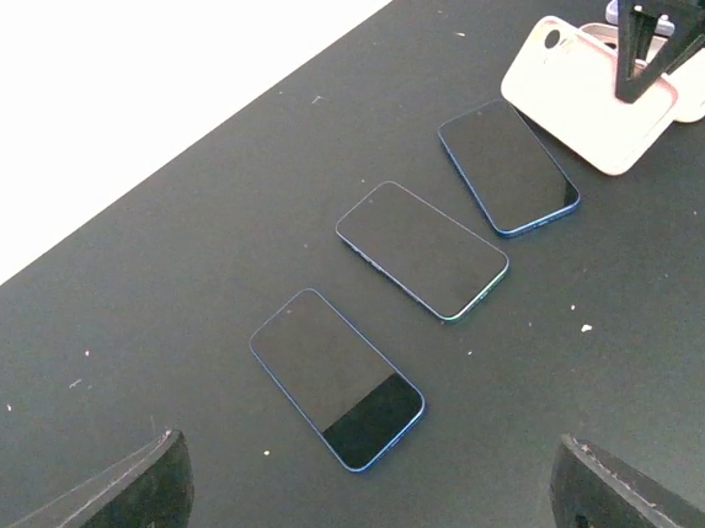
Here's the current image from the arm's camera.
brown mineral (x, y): Can't see any brown mineral
